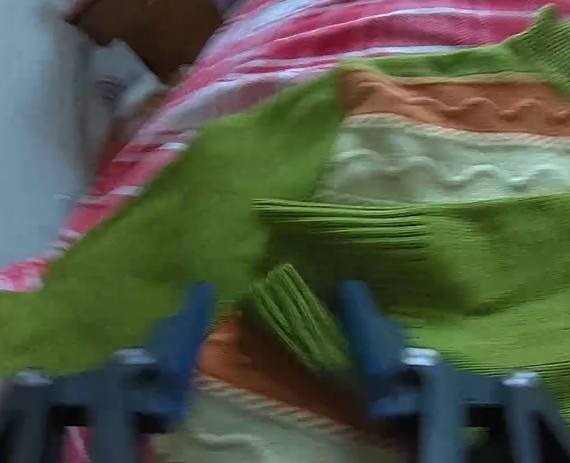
[request] Give the depth of pixel (9, 96) relative to the camera. (Unit: m)
[reply] 1.140 m.
[request] Is pixel (127, 91) farther from the camera than pixel (294, 213)? True or false?
[reply] True.
[request] quick check: pixel (79, 12) or pixel (130, 408) closer to cam?
[reply] Pixel (130, 408).
[request] Estimate how far from the lens pixel (289, 53) is. (Unit: m)
[reply] 0.266 m.
[request] How far back from the lens is pixel (549, 243), in m?
[reply] 0.109 m.
[request] If I drew a straight line from pixel (294, 213) to pixel (79, 12), how long would it be, in m?
[reply] 1.684 m.
[request] How far apart are pixel (127, 91) and pixel (9, 96) in real space, point to point, in m?
[reply] 0.599 m.
